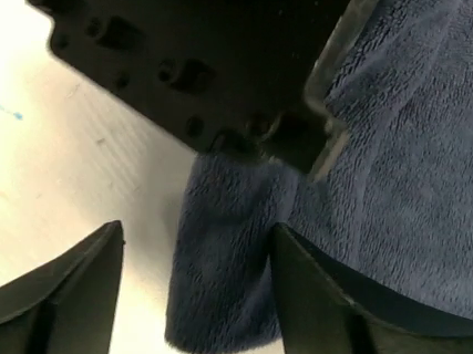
> Please estimate how far the dark blue towel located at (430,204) lies ahead of the gripper tips along its pointing axis. No need to be exact.
1 in.
> In this wrist-cam shot, is the dark blue towel right of the fingers?
Yes.
